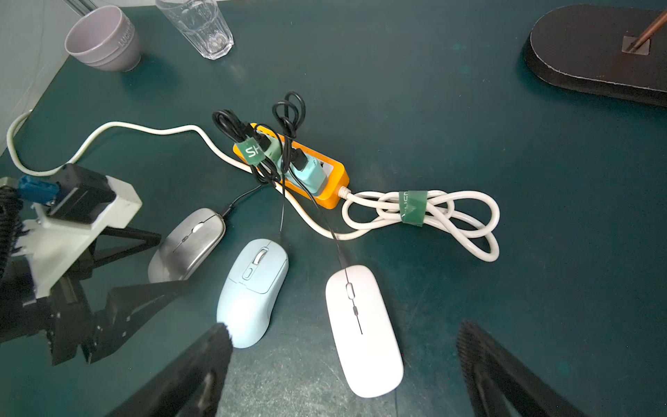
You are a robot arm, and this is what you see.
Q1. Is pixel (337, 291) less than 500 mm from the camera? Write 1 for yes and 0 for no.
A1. 1

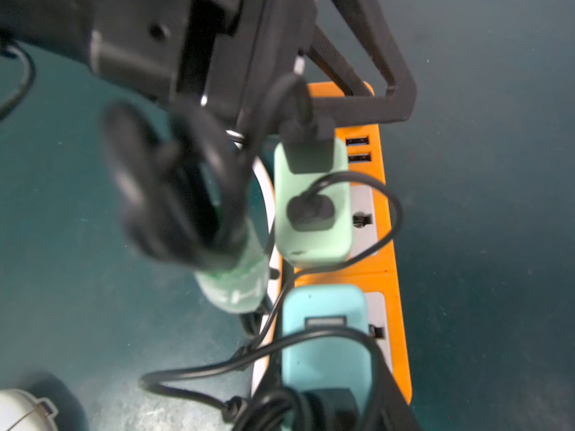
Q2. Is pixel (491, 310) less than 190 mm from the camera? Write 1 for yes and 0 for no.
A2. 1

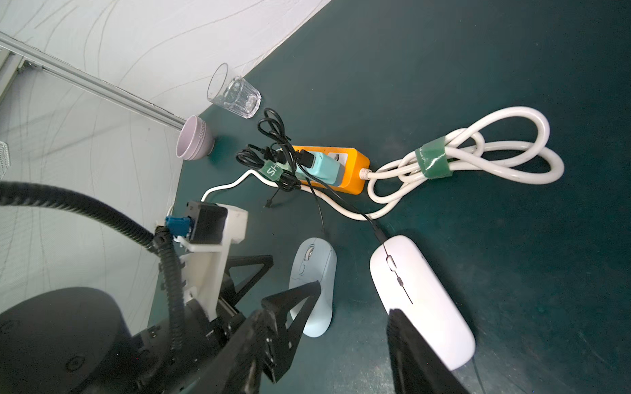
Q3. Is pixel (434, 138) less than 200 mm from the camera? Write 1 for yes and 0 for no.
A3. 0

